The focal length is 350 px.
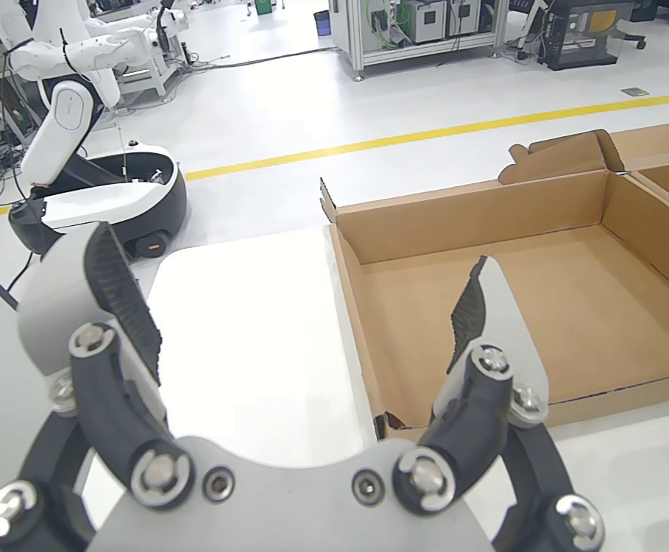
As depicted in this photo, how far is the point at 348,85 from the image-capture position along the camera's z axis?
2620 millimetres

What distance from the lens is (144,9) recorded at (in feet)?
8.816

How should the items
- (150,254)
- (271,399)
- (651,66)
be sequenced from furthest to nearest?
(651,66) > (150,254) > (271,399)

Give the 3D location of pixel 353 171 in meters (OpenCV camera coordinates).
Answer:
(0.102, -0.549, 1.832)

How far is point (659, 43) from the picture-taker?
265.6 centimetres

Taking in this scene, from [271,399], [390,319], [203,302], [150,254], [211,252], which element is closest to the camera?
[271,399]

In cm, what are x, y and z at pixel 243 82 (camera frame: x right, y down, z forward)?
(-81.2, -176.3, 296.4)

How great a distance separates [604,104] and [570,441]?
2.556 meters

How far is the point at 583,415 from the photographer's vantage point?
0.271m

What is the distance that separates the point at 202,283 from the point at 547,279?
38.4cm

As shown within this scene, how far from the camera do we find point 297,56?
10.762 feet

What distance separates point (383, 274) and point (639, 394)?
9.05 inches

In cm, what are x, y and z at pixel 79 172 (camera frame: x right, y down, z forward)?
(-111.3, -44.4, 136.0)

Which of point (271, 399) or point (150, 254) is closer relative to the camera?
point (271, 399)

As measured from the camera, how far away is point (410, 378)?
1.057ft

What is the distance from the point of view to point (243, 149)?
211.0 cm

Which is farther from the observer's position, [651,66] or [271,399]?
[651,66]

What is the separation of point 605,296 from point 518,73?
277.5 centimetres

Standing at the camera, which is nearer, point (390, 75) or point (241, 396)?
point (241, 396)

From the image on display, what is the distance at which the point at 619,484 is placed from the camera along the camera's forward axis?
0.258m

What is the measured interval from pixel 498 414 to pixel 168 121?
3110 mm

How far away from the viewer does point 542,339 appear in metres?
0.336

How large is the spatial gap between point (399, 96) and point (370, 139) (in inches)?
24.36
